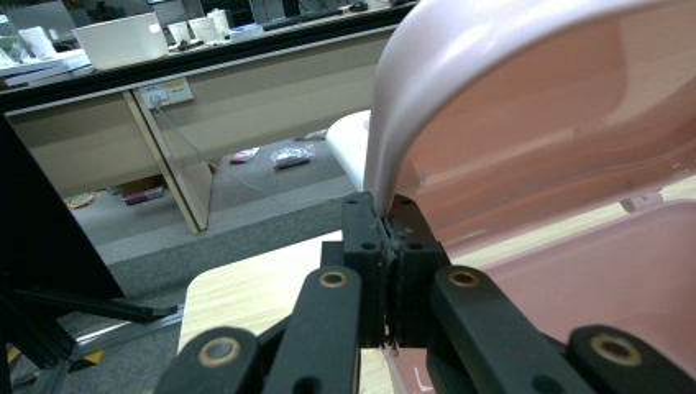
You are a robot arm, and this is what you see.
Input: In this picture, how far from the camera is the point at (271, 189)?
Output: 1.84 metres.
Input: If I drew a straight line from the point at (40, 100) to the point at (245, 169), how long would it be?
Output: 1.28 metres.
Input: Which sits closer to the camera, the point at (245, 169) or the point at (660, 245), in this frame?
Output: The point at (660, 245).
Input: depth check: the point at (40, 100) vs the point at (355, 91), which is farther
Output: The point at (355, 91).
